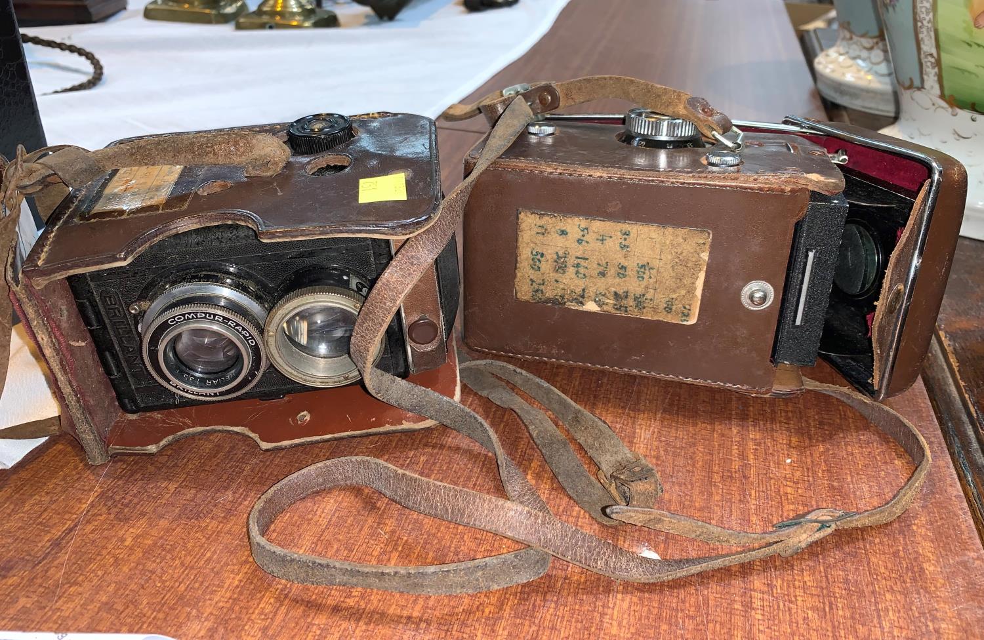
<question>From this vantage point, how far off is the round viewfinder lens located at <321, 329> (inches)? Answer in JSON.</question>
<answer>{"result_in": 18.2}</answer>
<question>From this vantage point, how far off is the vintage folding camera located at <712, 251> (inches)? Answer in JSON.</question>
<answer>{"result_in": 17.6}</answer>
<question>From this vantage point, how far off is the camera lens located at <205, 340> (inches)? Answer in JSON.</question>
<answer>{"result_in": 18.1}</answer>
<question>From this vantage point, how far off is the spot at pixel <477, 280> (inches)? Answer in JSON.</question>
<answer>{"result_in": 18.9}</answer>
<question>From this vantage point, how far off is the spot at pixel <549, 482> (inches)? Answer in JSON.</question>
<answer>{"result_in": 17.8}</answer>
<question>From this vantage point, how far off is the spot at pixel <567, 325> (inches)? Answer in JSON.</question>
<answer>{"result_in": 18.9}</answer>
